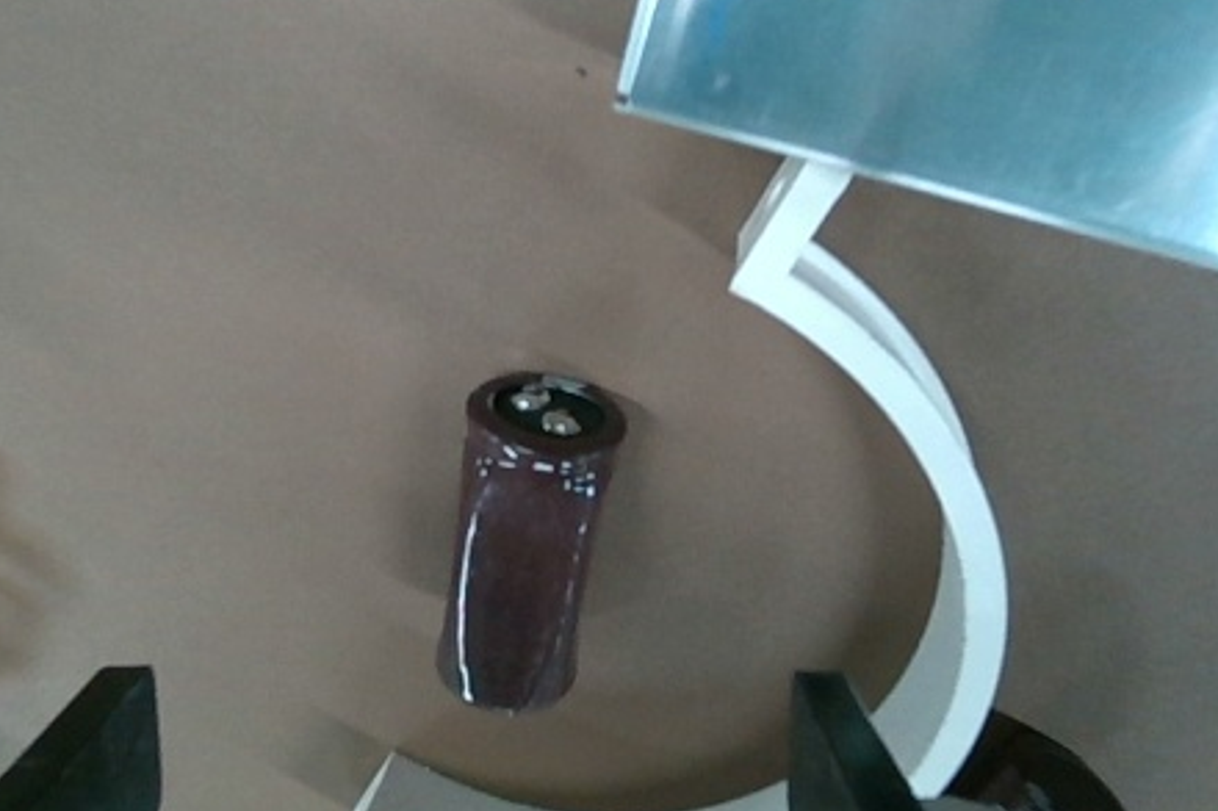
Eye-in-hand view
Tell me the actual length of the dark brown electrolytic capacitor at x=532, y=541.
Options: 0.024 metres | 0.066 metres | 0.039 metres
0.066 metres
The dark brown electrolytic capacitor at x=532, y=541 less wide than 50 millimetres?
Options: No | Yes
Yes
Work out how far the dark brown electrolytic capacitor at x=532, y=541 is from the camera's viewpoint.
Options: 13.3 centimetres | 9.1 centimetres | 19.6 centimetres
19.6 centimetres
